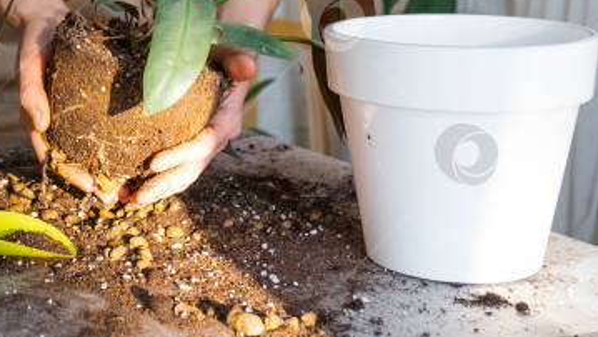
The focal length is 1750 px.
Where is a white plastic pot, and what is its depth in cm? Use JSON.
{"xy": [458, 135], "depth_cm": 118.1}
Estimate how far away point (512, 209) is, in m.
1.197
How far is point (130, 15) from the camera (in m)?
1.344
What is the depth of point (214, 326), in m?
1.131
